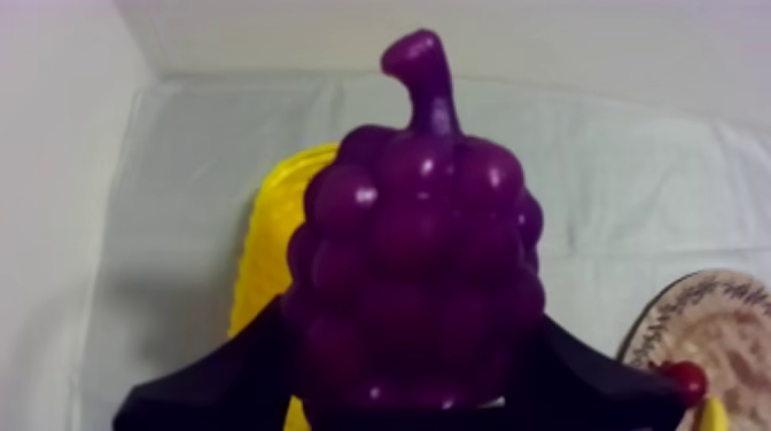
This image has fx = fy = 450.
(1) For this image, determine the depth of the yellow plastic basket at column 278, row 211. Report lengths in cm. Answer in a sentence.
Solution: From the look of it, the yellow plastic basket at column 278, row 211 is 36.5 centimeters from the camera.
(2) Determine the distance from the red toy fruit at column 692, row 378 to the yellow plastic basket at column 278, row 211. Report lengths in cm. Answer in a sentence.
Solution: The straight-line distance between the red toy fruit at column 692, row 378 and the yellow plastic basket at column 278, row 211 is 41.9 centimeters.
